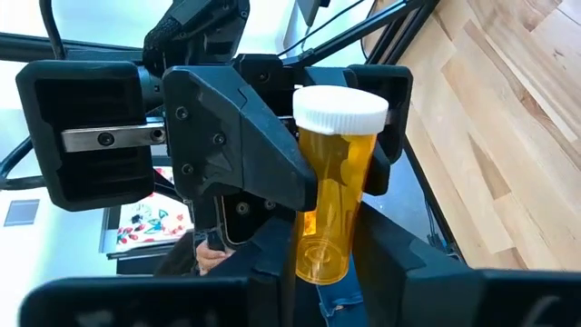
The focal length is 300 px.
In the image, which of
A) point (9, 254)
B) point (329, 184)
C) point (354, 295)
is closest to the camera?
point (329, 184)

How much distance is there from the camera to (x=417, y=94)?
0.598 m

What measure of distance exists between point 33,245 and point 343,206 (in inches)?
95.05

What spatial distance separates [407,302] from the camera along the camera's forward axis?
0.202 ft

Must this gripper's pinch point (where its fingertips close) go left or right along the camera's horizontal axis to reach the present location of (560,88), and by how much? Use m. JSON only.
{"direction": "right", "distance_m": 0.322}

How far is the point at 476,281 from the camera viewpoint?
0.041 metres

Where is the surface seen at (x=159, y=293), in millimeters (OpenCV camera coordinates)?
(-16, 16, 35)

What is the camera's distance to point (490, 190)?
453mm

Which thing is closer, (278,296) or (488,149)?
(278,296)

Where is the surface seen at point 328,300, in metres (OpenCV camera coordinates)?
(0.082, 0.349, 0.752)

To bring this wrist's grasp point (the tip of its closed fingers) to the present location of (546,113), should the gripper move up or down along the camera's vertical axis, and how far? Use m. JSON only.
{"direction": "up", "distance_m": 0.085}

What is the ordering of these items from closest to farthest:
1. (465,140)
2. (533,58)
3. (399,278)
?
(399,278) → (533,58) → (465,140)

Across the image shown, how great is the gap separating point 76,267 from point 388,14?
212.5 centimetres

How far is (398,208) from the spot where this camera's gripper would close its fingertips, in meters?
0.591

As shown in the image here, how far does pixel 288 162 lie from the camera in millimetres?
88

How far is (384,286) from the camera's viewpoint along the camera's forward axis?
0.238ft

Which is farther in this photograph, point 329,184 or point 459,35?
point 459,35

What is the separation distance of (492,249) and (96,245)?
212.0 centimetres

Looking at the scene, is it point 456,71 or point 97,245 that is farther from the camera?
point 97,245

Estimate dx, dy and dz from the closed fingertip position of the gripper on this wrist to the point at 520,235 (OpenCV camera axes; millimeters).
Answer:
(308, 83, 304)

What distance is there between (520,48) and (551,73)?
5.8 centimetres

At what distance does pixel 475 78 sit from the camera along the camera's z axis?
474 mm

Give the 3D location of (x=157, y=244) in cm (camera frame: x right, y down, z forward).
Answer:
(-72.0, 41.9, 152.0)

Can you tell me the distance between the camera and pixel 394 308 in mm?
67

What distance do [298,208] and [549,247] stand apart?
0.451 meters

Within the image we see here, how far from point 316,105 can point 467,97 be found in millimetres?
505

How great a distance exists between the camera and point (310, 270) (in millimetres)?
97
